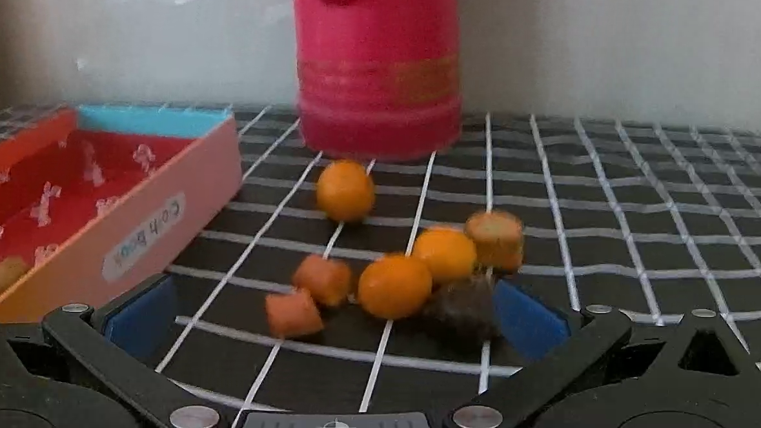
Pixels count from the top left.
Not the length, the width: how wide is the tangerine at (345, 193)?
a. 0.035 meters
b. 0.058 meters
a. 0.035 meters
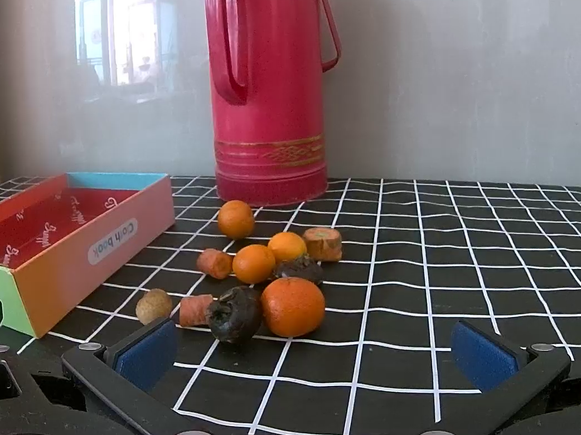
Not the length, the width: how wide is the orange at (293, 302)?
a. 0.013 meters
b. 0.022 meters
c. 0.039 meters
c. 0.039 meters
